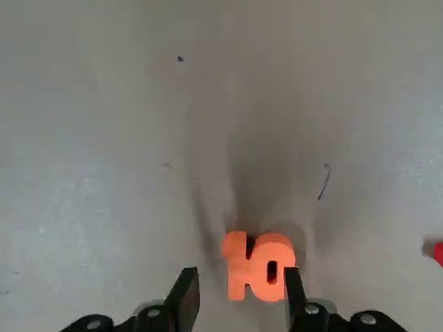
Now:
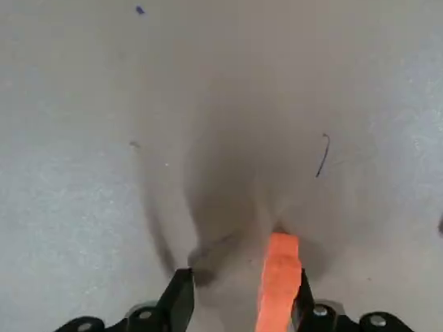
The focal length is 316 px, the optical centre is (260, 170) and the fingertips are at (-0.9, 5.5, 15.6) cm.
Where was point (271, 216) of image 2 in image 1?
[281, 230]
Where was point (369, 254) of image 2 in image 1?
[361, 268]
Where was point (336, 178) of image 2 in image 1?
[335, 201]
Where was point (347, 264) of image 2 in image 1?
[343, 275]
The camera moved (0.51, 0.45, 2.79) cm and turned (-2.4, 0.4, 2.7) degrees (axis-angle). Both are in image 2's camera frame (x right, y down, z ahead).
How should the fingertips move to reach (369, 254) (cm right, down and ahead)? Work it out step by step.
Same point in image 1: (361, 268)
Lens distortion: small
Corrected for the turn = (361, 268) rotated by (2.4, -0.4, -2.7) degrees = (362, 249)
Parallax in x = 362 − 369 = -7 px, too small to triangulate
Estimated depth ≈ 16.0 cm
Right of the camera = (x − centre x) × depth ÷ focal length = (369 − 260) × 16.0 ÷ 316 = 5.5 cm
Down from the camera = (y − centre y) × depth ÷ focal length = (254 − 170) × 16.0 ÷ 316 = 4.3 cm
Offset = (right, down, depth) − fingertips = (5.5, 4.3, 16.0) − (-0.9, 5.5, 15.6) = (6.4, -1.2, 0.4) cm
If I closed now, would that point be between the fingertips? no
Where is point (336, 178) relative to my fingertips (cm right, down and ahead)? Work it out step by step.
Same point in image 1: (335, 201)
Lens distortion: small
Corrected for the turn = (335, 201) rotated by (2.4, -0.4, -2.7) degrees = (334, 184)
Parallax in y = 184 − 178 = 6 px, too small to triangulate
Estimated depth ≈ 14.8 cm
Right of the camera = (x − centre x) × depth ÷ focal length = (336 − 260) × 14.8 ÷ 316 = 3.6 cm
Down from the camera = (y − centre y) × depth ÷ focal length = (178 − 170) × 14.8 ÷ 316 = 0.4 cm
Offset = (right, down, depth) − fingertips = (3.6, 0.4, 14.8) − (-0.9, 5.5, 15.6) = (4.5, -5.1, -0.8) cm
If I closed now, would that point be between the fingertips? no
